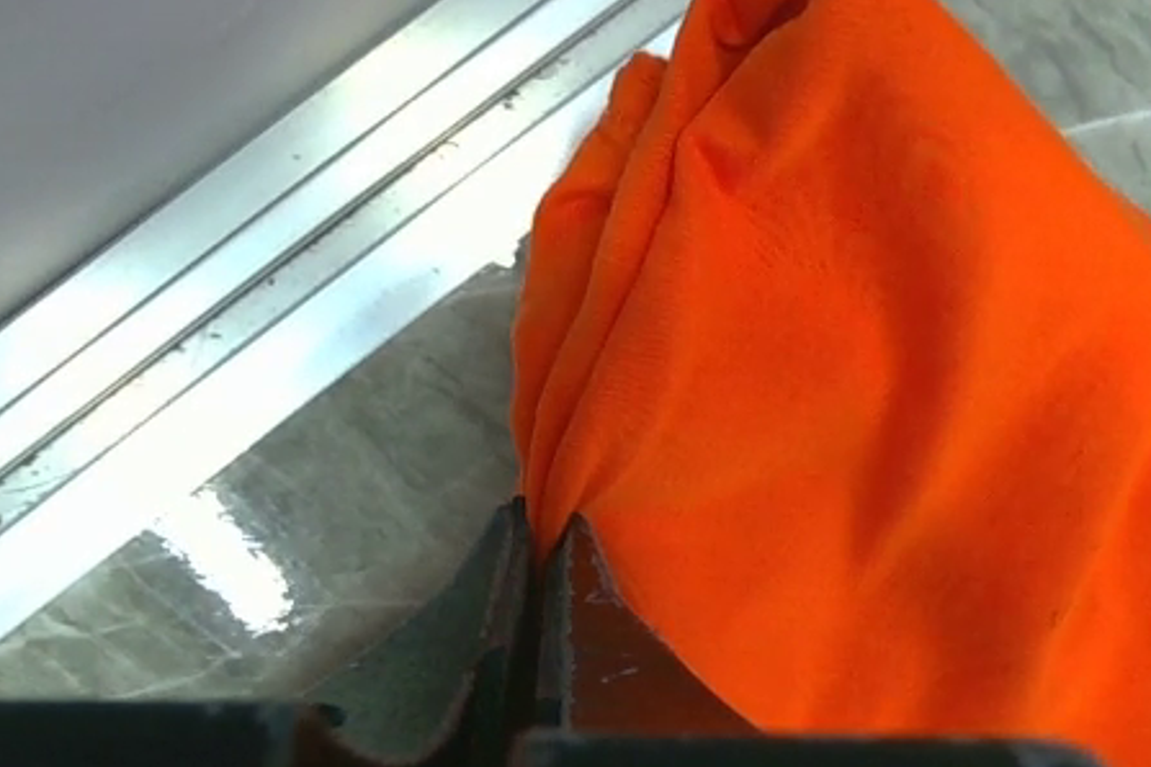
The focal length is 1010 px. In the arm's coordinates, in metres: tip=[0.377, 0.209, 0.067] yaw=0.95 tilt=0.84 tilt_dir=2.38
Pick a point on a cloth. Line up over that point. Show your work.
Cloth: at (928, 446)
Going straight down, the gripper lands at: (519, 490)
Gap right in the image ≈ 0.065 m
Gap up in the image ≈ 0.013 m
Image right, in the arm's axes = (cos(yaw), sin(yaw)) = (cos(0.95), sin(0.95)) = (0.582, 0.813)
Image up, in the arm's axes = (-sin(yaw), cos(yaw)) = (-0.813, 0.582)
Move = gap right × image right + gap up × image up = 0.065 × (0.582, 0.813) + 0.013 × (-0.813, 0.582) = (0.027, 0.060) m
Target = tip + move = (0.377, 0.209) + (0.027, 0.060) = (0.404, 0.269) m
Distance to move = √(0.027² + 0.060²) = 0.066 m
Lined up already (within 0.02 m)? 0.066 ≥ 0.02, so no
